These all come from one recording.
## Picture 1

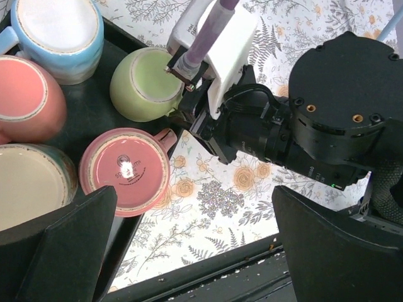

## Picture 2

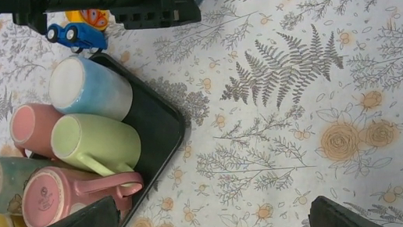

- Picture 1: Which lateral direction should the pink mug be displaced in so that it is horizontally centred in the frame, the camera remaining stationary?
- right
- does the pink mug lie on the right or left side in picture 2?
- left
